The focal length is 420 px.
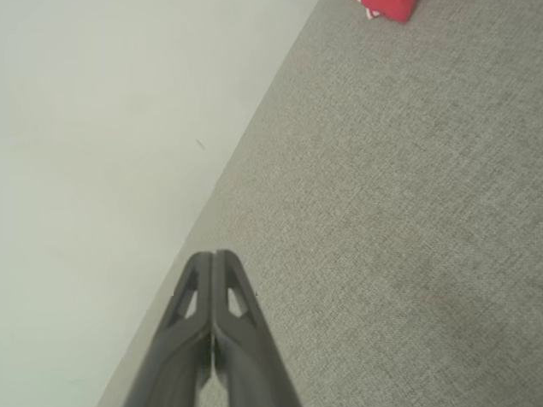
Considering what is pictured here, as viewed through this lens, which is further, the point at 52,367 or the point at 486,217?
the point at 52,367

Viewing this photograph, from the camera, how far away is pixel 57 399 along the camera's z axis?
71.6 cm

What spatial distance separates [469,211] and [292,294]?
4.77 inches

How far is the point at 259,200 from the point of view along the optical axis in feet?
1.234

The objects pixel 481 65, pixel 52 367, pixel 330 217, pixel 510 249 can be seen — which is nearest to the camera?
pixel 510 249

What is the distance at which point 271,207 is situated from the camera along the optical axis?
346 mm

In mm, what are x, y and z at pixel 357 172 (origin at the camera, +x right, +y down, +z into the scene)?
(50, -18, 259)

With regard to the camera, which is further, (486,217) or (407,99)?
(407,99)

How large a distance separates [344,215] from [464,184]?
0.258 ft

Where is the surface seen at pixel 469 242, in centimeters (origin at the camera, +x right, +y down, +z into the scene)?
(7.5, 1.5, 16.8)

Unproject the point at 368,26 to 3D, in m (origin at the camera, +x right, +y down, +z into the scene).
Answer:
(0.068, -0.125, 0.323)

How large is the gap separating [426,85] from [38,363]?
29.21 inches

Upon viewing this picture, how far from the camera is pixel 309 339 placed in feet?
0.746

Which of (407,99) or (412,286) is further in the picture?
(407,99)

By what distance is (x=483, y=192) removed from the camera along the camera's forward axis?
0.173 m

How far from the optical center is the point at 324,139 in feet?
1.030

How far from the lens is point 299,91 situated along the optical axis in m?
0.400

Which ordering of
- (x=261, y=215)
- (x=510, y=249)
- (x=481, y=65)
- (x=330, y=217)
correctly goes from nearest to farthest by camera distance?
(x=510, y=249) → (x=481, y=65) → (x=330, y=217) → (x=261, y=215)

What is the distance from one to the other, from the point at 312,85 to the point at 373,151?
14.3cm

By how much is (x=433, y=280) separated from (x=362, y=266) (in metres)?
0.045

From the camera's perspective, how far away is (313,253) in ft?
0.861

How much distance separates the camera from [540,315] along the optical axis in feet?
0.450

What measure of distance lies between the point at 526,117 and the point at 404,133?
0.068 metres
